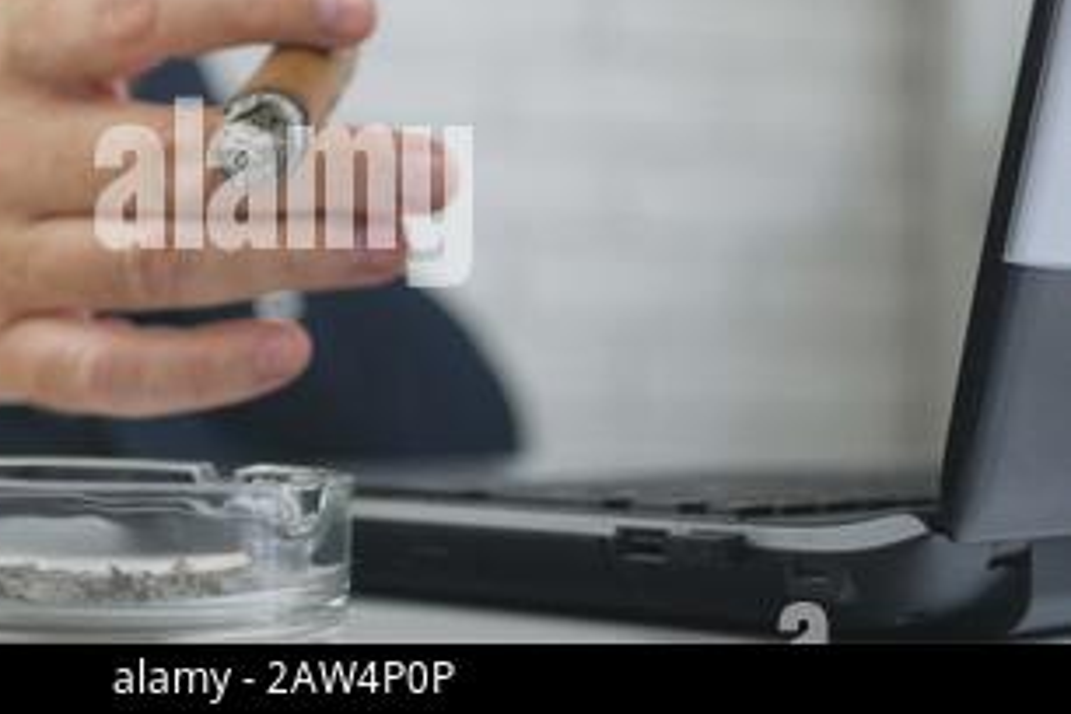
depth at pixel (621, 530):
64cm
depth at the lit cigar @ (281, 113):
67cm
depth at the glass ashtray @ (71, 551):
60cm
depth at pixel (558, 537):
65cm
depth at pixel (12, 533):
60cm
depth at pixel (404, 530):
68cm
